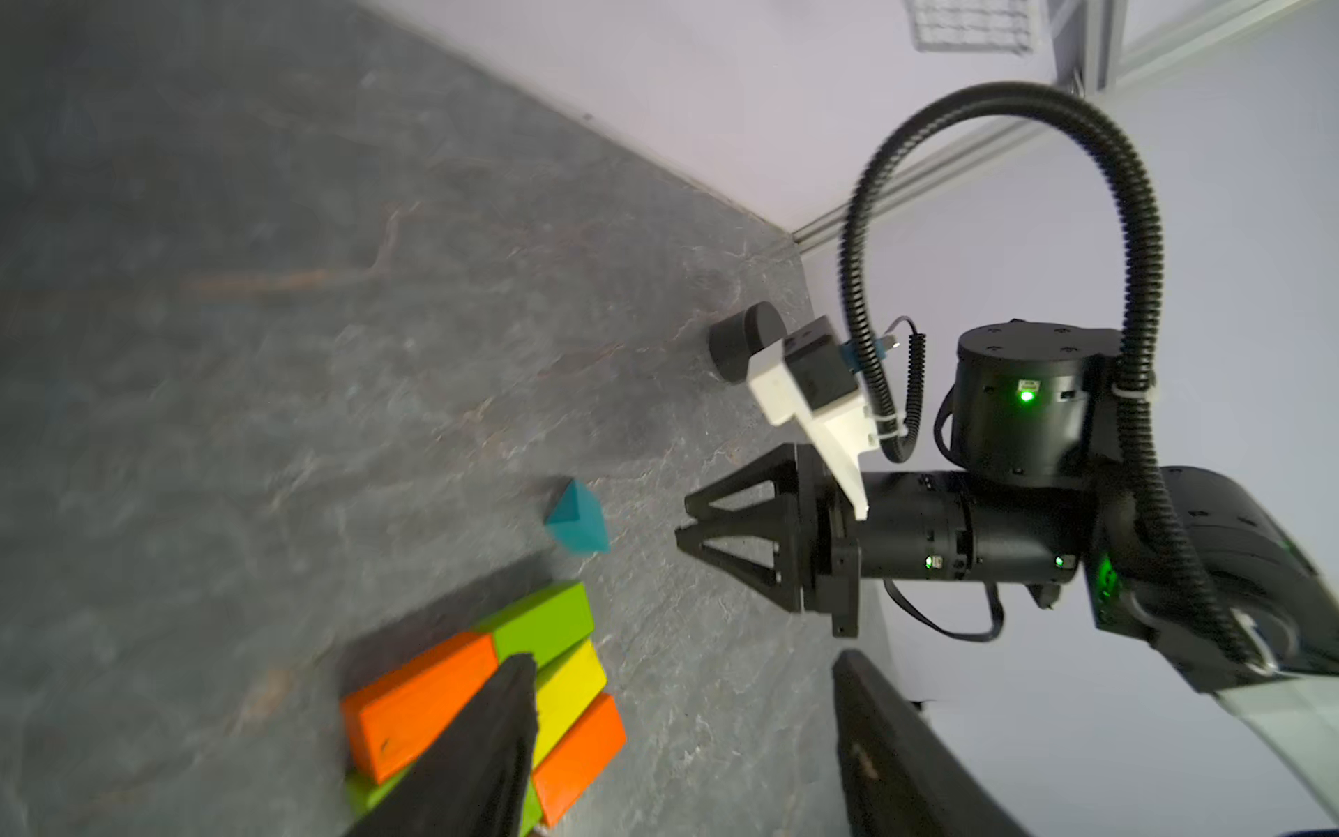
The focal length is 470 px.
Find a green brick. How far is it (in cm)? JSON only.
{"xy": [546, 623], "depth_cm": 26.1}
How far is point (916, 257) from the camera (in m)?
0.699
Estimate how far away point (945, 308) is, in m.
0.681
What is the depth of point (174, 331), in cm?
19.8
